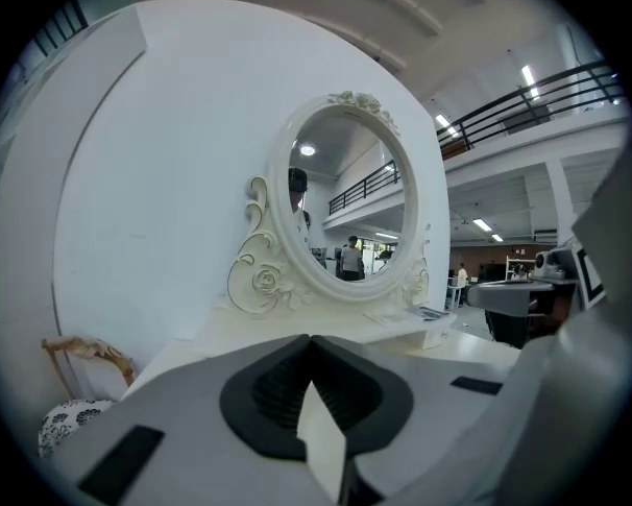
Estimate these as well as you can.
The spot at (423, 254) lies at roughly 52 centimetres from the camera.
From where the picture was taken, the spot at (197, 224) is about 30 centimetres away.
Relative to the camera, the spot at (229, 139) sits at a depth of 32 centimetres.
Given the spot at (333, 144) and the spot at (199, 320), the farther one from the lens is the spot at (333, 144).
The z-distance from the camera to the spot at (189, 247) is 30 centimetres.
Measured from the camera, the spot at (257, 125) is 34 centimetres away.
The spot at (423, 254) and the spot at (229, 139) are 71 centimetres apart.
